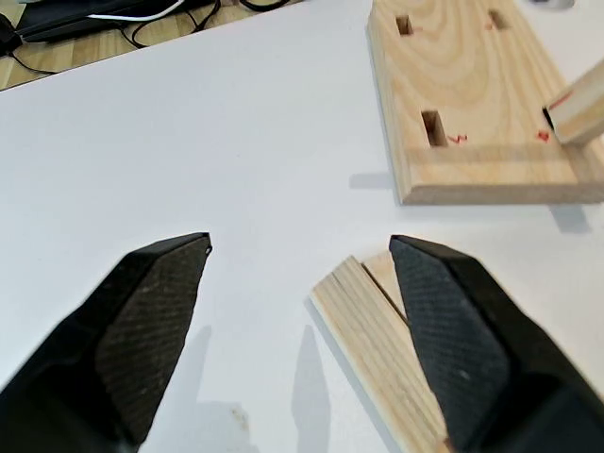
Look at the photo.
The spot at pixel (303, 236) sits 20.3cm from the camera.
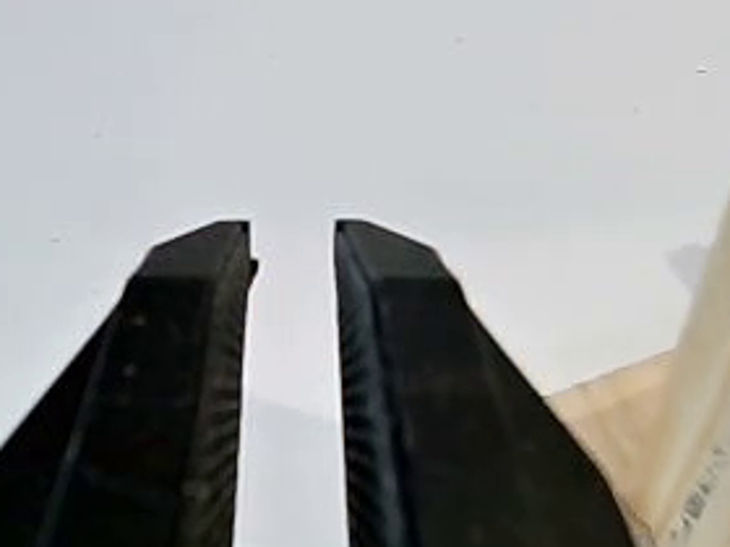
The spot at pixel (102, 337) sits 7.2cm from the camera.
